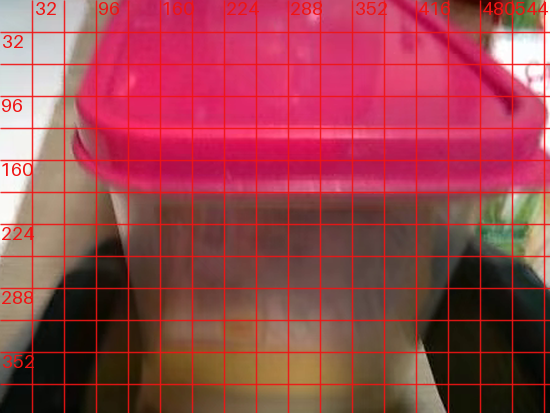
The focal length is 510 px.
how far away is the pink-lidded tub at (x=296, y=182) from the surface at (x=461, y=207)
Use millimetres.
26 mm
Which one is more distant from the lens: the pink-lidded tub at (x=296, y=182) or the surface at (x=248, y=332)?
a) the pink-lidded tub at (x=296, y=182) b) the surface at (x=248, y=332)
b
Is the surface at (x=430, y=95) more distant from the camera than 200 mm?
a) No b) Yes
a
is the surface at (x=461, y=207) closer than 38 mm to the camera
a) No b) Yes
a
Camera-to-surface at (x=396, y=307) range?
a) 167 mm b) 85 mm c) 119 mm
b
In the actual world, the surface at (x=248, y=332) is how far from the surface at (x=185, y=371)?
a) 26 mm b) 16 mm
b
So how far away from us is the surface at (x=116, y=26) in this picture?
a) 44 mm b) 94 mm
b
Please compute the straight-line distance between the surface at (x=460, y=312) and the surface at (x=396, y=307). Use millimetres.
10 mm
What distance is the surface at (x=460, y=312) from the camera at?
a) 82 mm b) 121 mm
a
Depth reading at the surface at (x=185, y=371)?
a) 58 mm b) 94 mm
b
